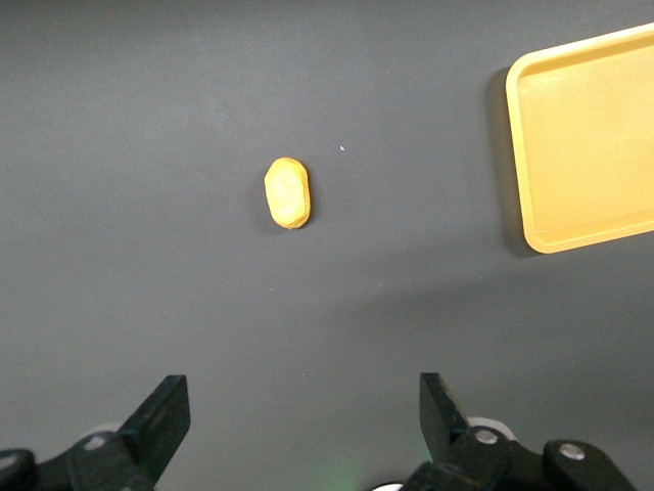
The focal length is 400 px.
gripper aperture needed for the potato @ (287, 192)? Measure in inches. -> 2.2 inches
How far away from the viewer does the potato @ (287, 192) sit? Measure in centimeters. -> 50.4 centimeters
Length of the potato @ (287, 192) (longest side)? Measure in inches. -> 3.6 inches
